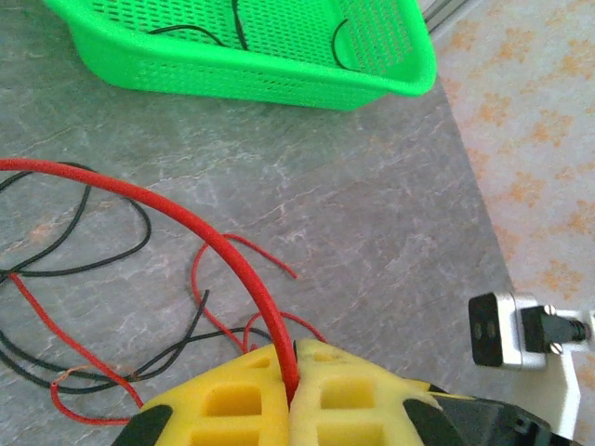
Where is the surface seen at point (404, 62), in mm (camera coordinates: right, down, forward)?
(128, -184, 416)

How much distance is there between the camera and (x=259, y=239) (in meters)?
0.34

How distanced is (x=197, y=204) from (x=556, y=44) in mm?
551

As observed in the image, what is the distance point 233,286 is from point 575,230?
49.8 centimetres

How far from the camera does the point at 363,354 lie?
0.36 meters

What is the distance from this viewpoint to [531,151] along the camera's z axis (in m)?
0.55

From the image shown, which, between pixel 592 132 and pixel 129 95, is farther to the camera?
pixel 592 132

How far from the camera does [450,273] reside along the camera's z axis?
18.22 inches

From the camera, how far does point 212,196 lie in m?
0.32

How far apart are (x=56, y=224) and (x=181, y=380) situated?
5.63 inches

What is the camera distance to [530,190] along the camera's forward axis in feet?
1.83

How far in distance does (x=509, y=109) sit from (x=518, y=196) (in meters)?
0.14

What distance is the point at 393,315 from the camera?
39.2 cm

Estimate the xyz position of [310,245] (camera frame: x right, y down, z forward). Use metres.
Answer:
(0.017, 0.022, 0.361)

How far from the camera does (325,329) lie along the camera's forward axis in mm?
343

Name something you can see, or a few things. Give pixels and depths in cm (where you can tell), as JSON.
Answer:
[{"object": "white bracket", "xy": [556, 395], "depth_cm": 17.5}, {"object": "red wire", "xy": [224, 245]}]

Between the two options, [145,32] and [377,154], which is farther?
[377,154]

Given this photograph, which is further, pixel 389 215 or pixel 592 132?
pixel 592 132
